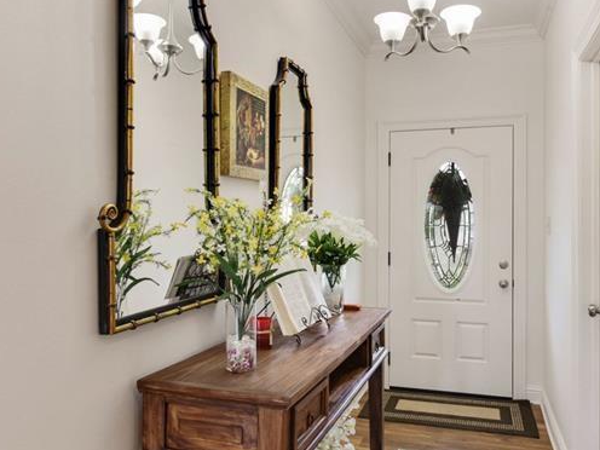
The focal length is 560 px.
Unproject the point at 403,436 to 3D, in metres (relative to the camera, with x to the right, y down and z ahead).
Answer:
(0.62, 1.26, 3.33)

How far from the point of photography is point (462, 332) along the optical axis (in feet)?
13.5

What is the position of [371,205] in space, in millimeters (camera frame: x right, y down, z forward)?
(551, -152, 4302)

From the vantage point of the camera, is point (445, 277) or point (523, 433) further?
point (445, 277)

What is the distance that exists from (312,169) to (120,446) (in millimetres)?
1810

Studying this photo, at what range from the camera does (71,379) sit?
4.14 feet

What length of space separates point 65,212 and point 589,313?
7.29 ft

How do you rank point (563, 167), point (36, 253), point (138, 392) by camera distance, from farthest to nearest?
point (563, 167) > point (138, 392) > point (36, 253)

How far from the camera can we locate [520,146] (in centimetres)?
399

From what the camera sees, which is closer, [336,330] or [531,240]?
[336,330]

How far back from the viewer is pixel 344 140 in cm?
366

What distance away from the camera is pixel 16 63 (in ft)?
3.71

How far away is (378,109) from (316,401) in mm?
3065

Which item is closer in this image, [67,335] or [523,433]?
[67,335]

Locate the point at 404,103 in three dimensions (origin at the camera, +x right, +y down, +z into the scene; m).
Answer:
(0.79, -0.91, 4.24)

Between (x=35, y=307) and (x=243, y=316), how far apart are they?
576 mm

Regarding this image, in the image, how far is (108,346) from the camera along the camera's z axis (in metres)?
1.38

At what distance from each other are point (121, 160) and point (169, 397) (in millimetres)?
614

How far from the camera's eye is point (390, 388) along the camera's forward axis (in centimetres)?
422

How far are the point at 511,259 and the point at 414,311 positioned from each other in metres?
0.79

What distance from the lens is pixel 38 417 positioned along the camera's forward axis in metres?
1.17

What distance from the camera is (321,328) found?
2111mm

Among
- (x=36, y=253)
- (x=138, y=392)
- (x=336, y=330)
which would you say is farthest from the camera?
(x=336, y=330)
